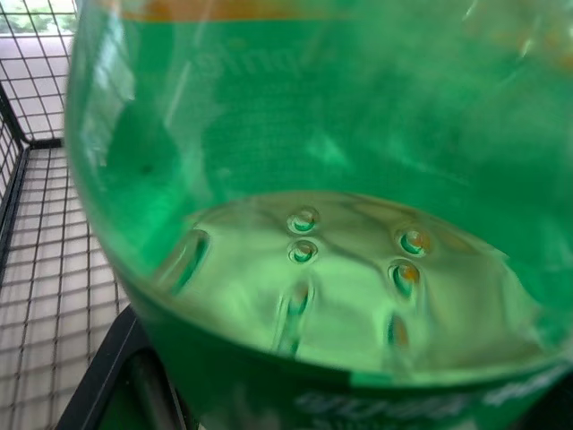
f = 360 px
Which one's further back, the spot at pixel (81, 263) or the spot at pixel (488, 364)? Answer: spot at pixel (81, 263)
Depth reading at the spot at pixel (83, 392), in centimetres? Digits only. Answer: 6.4
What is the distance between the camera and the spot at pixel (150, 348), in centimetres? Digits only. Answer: 6.3
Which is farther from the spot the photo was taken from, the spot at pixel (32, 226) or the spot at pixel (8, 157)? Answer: spot at pixel (8, 157)
